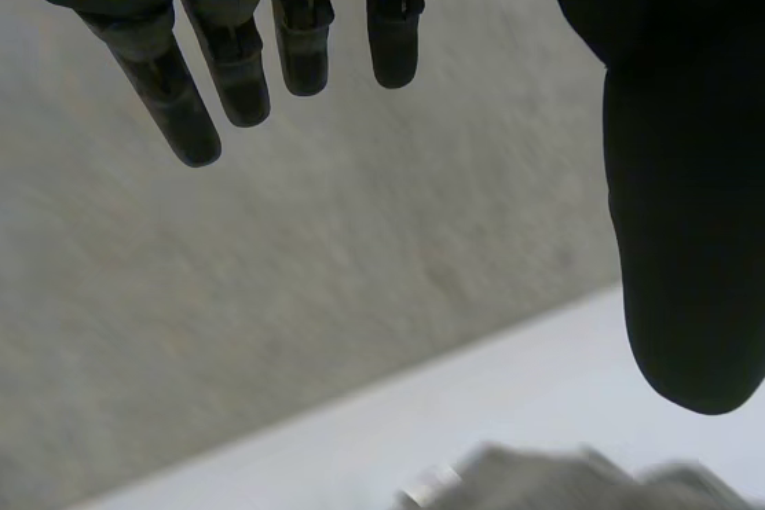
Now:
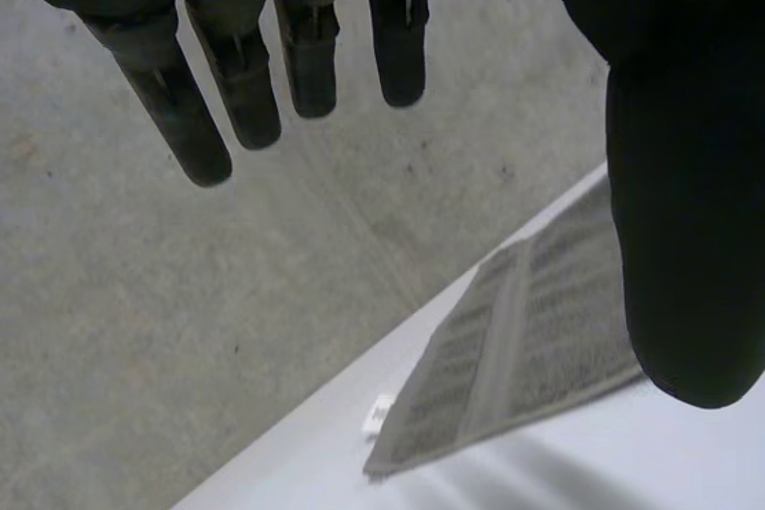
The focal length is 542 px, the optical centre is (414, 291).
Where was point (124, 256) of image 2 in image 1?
[197, 232]
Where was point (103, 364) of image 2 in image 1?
[147, 326]
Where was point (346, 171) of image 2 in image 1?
[424, 213]
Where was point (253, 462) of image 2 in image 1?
[259, 461]
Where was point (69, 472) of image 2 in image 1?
[86, 412]
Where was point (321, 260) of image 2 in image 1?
[374, 288]
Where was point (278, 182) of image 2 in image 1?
[360, 205]
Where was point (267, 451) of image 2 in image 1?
[274, 455]
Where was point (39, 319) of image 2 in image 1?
[101, 267]
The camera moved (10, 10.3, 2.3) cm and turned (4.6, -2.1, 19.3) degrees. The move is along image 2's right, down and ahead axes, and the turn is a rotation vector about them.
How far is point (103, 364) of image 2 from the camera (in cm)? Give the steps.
Same point in image 1: (147, 326)
Lens distortion: small
With the camera's turn undone = (147, 326) rotated by (-4.6, 2.1, -19.3) degrees = (201, 451)
Disparity in x = 201 - 103 = 98 px
Pixels from centre = 201 - 414 = -213 px
Depth = (focal length * move right - pixels from centre * move ahead) / disparity = (542 * 10 - (-213) * 2.3) / 98 = (5420 - (-489.9)) / 98 = 5909.9 / 98 = 60.3 cm
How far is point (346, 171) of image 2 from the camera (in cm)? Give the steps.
Same point in image 1: (424, 213)
Lens distortion: small
With the camera's turn undone = (424, 213) rotated by (-4.6, 2.1, -19.3) degrees = (424, 254)
Disparity in y = 254 - 171 = 83 px
Pixels from centre = 254 - 291 = -37 px
Depth = (focal length * move down - pixels from centre * move ahead) / disparity = (542 * 10.3 - (-37) * 2.3) / 83 = (5582.6 - (-85.1)) / 83 = 5667.7 / 83 = 68.3 cm
